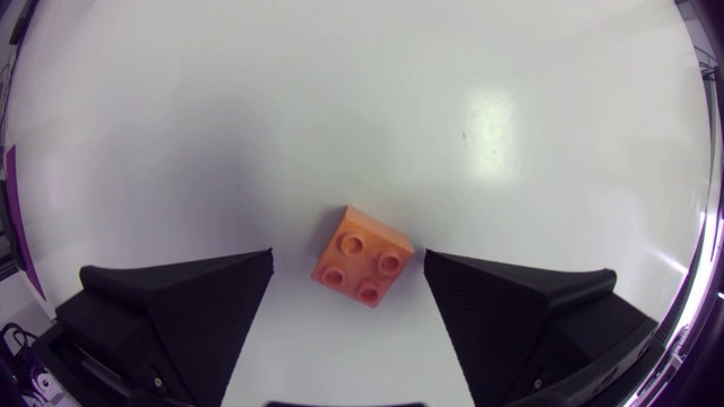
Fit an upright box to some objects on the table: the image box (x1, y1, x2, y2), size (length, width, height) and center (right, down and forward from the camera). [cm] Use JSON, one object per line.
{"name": "orange toy brick", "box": [311, 206, 414, 308], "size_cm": [3.3, 3.1, 2.2], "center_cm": [0.0, 2.2, 10.8]}

